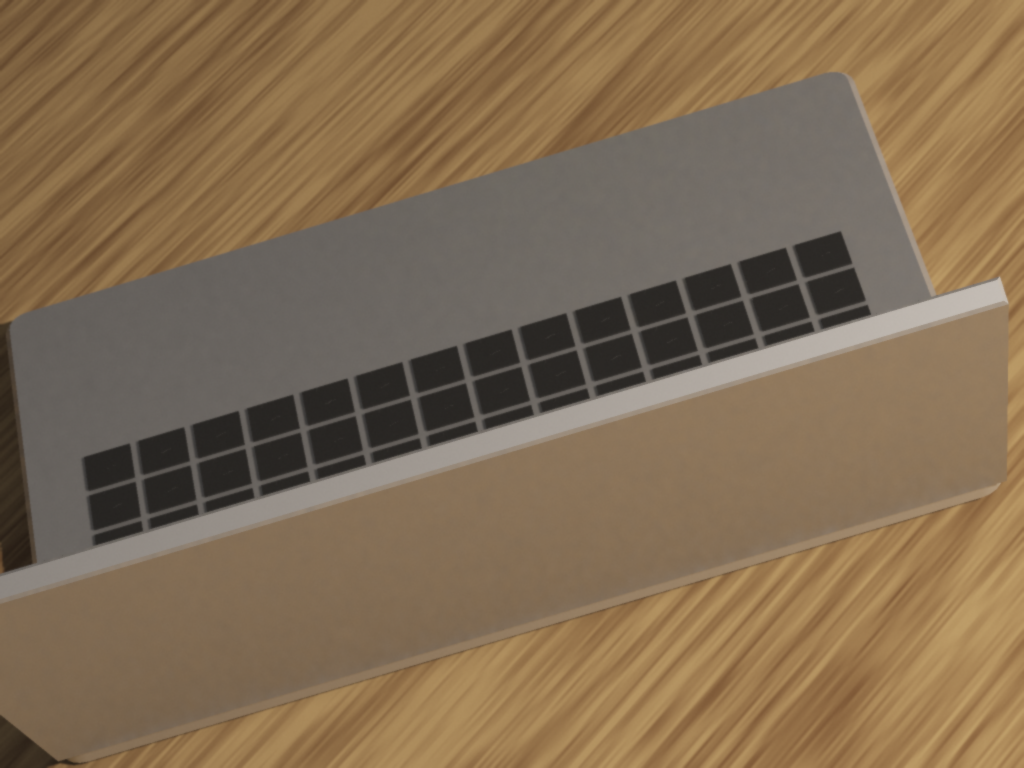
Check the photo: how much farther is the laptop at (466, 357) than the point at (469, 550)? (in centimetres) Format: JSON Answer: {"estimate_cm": 18.3}
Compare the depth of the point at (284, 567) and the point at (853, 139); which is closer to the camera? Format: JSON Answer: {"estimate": "point at (284, 567)"}
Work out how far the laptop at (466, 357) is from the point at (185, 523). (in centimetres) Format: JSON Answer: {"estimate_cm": 27.5}
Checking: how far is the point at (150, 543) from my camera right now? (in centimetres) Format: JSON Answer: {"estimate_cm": 106.7}
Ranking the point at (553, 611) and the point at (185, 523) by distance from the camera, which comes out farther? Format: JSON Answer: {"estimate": "point at (553, 611)"}
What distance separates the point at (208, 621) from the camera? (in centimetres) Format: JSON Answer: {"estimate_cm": 114.2}
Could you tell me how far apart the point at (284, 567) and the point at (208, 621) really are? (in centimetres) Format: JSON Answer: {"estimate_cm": 4.3}
